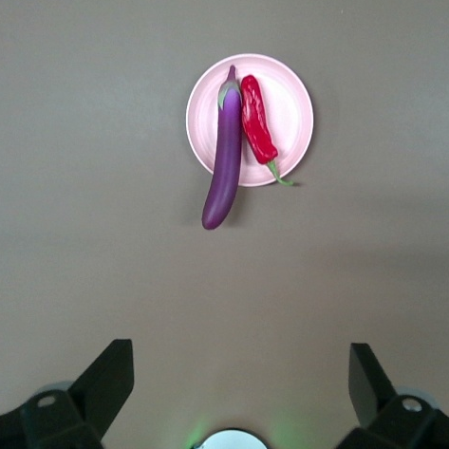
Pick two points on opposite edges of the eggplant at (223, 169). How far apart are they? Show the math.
True size ≈ 22.5 cm
Edges: (216, 227), (236, 79)
Apparent size = √((236 - 216)² + (227 - 79)²) = 149 px
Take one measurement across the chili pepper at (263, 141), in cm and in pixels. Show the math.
True size ≈ 16.0 cm
Edges: (242, 80), (277, 180)
Apparent size = √((277 - 242)² + (180 - 80)²) = 106 px
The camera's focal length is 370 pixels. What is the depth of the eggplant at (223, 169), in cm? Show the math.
Depth = focal length × true size / apparent size = 370 × 22.5 / 149 = 55.9 cm
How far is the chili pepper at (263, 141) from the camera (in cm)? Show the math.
Depth = focal length × true size / apparent size = 370 × 16.0 / 106 = 55.8 cm
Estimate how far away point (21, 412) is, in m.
0.10
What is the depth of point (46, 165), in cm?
62.7
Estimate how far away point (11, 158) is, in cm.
62.8
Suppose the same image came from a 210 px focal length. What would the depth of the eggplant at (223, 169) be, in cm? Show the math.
Depth = focal length × true size / apparent size = 210 × 22.5 / 149 = 31.7 cm
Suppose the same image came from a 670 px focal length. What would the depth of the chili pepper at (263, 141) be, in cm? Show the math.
Depth = focal length × true size / apparent size = 670 × 16.0 / 106 = 101.1 cm
